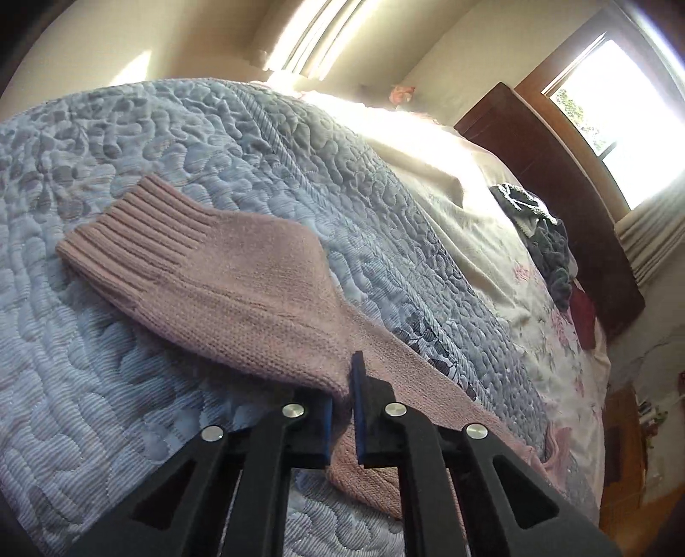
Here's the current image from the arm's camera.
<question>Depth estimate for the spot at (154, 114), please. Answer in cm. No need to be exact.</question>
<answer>16 cm</answer>
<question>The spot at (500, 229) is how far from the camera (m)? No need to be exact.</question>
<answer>0.67 m</answer>
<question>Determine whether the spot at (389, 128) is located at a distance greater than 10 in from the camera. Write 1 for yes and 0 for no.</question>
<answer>1</answer>
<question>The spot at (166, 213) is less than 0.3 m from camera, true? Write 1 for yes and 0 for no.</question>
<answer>1</answer>
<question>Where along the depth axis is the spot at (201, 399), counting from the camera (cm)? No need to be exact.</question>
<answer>11 cm</answer>
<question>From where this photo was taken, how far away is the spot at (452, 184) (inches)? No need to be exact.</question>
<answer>20 in</answer>
